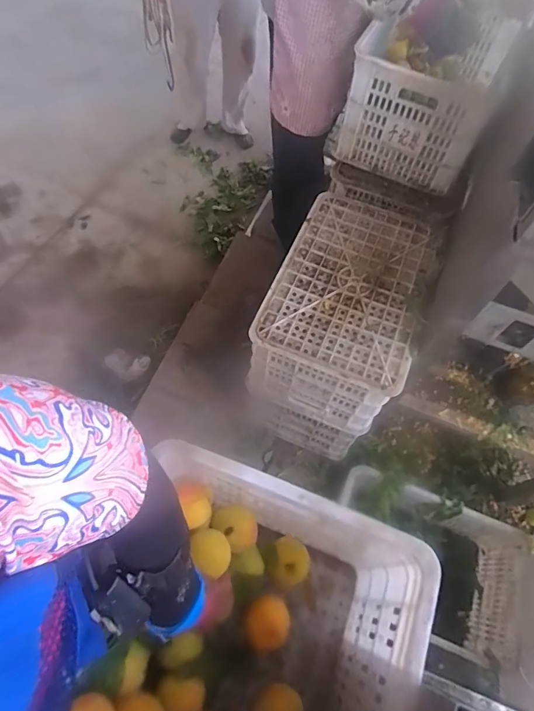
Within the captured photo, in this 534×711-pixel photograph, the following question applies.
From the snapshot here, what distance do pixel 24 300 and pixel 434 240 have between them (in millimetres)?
1464

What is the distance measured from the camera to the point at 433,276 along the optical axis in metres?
1.00

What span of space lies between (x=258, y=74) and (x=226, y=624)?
2.15 m

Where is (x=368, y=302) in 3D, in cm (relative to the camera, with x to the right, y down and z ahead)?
(23.3, -12.1, 95.8)

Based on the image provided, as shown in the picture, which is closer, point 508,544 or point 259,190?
point 508,544

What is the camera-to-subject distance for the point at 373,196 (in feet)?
3.65

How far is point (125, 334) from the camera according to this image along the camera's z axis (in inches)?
66.06

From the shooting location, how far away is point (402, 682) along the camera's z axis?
434 mm

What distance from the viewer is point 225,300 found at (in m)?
1.57

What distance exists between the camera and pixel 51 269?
1.66 meters

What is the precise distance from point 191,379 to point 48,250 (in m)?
0.91

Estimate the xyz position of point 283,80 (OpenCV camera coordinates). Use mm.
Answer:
(46, -755, 1151)

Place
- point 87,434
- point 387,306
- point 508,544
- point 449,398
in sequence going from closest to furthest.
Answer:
1. point 87,434
2. point 387,306
3. point 508,544
4. point 449,398

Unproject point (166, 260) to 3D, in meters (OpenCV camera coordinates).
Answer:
(-0.454, -0.427, 1.891)

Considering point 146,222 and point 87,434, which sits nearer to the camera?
point 87,434

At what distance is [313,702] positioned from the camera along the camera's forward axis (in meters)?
0.64

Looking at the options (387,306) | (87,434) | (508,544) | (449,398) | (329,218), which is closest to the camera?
(87,434)

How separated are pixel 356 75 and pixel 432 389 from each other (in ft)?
3.76

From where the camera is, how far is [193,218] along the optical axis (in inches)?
79.09

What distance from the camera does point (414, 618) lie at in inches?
18.10

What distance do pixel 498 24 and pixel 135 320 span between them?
1525 millimetres

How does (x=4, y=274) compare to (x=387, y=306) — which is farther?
(x=4, y=274)

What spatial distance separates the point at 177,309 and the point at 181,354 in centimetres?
26.3
